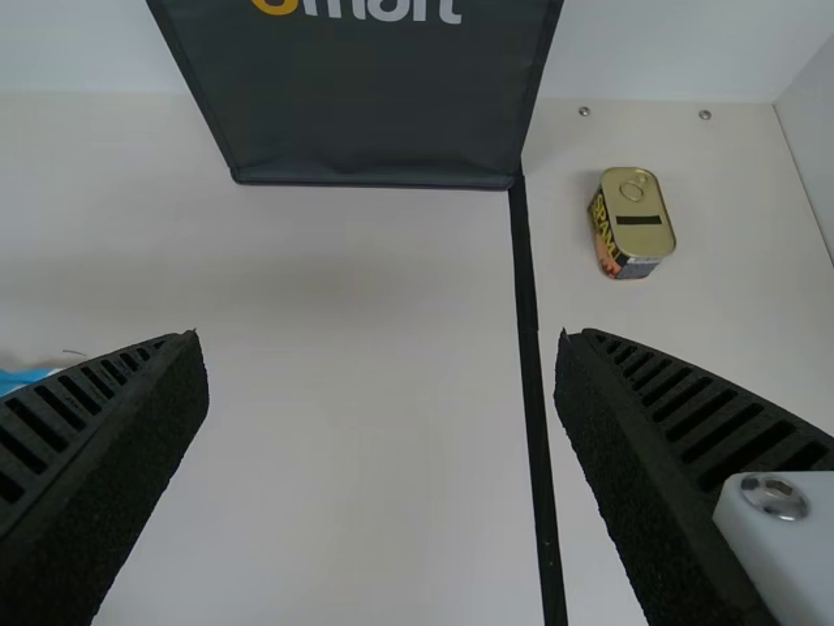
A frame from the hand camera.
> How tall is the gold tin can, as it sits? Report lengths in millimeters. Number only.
46
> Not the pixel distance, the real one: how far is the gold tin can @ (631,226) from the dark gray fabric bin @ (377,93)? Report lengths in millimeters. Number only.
253
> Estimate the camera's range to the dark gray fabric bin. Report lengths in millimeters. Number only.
428
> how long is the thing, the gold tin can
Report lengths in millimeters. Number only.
106
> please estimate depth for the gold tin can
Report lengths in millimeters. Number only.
462
